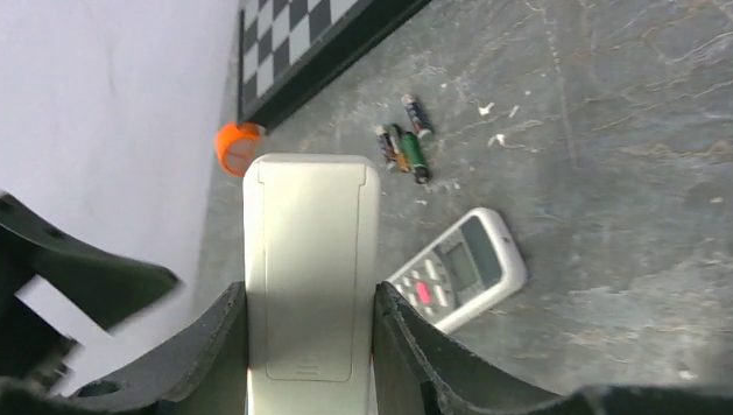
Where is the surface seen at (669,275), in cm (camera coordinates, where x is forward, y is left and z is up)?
(23.6, -13.5, -3.1)

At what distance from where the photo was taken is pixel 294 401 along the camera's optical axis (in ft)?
0.454

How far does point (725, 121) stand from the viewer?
23.0cm

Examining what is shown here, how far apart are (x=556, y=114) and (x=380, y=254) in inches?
6.51

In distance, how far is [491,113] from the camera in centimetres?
33.1

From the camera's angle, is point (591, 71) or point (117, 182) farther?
point (117, 182)

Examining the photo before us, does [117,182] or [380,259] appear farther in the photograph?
[117,182]

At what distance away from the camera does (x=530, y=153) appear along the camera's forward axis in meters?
0.304

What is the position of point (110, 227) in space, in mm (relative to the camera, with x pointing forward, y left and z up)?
(721, 385, -30)

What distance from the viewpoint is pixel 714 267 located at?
0.224 m

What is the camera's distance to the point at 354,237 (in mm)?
129

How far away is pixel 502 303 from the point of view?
30.2 centimetres

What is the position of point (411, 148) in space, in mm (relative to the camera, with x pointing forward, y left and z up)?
(375, -32, 42)

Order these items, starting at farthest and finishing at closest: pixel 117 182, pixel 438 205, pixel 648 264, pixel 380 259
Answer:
pixel 117 182, pixel 380 259, pixel 438 205, pixel 648 264

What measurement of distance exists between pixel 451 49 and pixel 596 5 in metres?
0.103

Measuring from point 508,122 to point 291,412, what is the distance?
9.30 inches

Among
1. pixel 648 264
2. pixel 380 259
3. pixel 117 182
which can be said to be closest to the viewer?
pixel 648 264

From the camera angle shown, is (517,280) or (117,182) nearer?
(517,280)

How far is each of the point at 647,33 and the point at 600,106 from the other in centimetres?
3.8

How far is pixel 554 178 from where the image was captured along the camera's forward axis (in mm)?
290

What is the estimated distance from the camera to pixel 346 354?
13.6cm

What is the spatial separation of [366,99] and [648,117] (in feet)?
0.772

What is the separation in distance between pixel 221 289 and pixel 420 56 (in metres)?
0.400
